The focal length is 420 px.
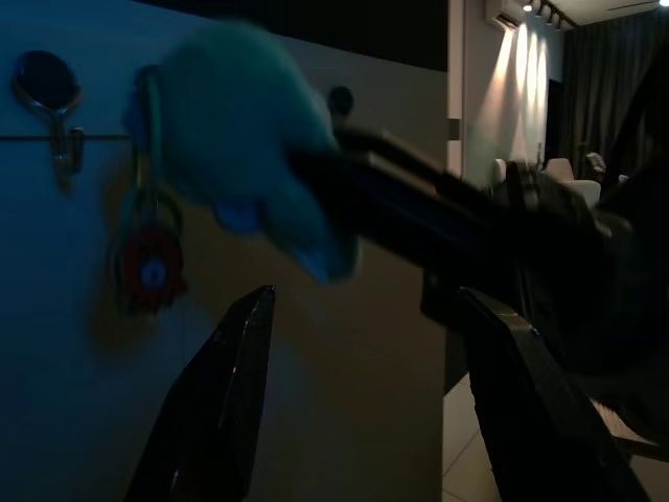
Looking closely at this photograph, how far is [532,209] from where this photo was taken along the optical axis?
0.453ft

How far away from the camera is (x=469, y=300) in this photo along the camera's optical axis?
10.1 cm

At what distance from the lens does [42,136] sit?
16.4cm

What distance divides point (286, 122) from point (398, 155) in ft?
0.134

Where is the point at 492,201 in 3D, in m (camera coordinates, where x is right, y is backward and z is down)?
(0.054, -0.142, -0.018)

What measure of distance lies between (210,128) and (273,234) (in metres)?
0.040

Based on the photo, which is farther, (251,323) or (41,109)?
(41,109)

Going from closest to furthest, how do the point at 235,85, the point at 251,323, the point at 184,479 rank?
1. the point at 184,479
2. the point at 251,323
3. the point at 235,85

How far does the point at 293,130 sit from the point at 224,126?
2.2cm

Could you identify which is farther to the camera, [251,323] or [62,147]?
[62,147]

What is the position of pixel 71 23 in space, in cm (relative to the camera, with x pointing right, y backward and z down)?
(-10.6, -16.6, -9.2)

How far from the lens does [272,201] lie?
138mm

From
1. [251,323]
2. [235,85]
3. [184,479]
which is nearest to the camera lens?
[184,479]

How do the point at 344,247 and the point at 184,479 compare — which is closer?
the point at 184,479

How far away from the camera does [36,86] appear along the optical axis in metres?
0.160

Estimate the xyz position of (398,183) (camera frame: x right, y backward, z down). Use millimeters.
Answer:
(21, -138, -23)

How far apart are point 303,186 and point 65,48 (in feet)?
0.389

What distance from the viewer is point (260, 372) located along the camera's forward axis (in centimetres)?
9.6

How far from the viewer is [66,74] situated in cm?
16.7

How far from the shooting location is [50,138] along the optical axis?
0.543 ft

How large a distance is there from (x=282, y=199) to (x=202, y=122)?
34 millimetres

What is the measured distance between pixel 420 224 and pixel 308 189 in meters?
0.038

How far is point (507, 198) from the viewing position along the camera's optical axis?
0.472 feet
